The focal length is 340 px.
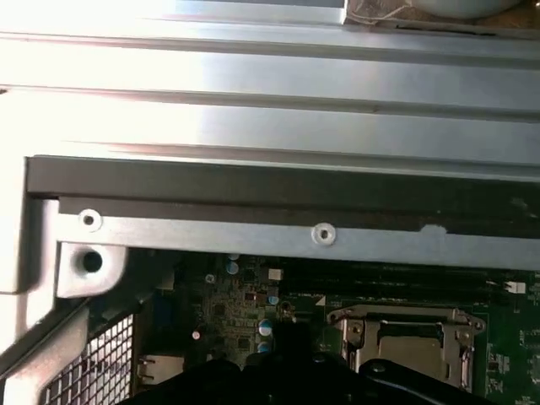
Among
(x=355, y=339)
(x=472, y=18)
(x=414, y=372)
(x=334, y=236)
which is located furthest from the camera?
(x=472, y=18)

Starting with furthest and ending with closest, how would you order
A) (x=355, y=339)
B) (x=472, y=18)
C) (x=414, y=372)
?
(x=472, y=18), (x=355, y=339), (x=414, y=372)

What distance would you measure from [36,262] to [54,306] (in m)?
0.011

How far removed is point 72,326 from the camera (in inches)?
3.39

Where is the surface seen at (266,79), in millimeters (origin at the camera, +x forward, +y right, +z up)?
(247, -1, 93)

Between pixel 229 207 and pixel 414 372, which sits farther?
pixel 414 372

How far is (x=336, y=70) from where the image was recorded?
0.246 m

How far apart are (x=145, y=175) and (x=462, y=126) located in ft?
0.810

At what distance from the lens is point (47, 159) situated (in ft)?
0.235

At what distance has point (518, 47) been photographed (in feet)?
0.801

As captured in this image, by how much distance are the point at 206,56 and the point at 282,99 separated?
0.066 m

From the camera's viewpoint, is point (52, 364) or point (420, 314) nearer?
point (52, 364)

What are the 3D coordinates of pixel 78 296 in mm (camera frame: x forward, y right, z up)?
(73, -42, -20)

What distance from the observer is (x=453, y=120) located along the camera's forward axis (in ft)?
0.800

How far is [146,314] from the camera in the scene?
195mm

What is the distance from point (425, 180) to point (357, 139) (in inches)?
7.13

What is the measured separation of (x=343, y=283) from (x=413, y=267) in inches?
1.84

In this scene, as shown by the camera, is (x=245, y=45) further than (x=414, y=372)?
Yes

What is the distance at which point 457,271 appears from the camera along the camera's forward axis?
0.216 meters

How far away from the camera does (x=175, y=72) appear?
0.809 feet

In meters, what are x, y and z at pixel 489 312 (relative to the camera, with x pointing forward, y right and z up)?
(0.217, 0.145, -0.070)

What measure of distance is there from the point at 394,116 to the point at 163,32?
0.183 m

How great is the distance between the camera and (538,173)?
238 mm
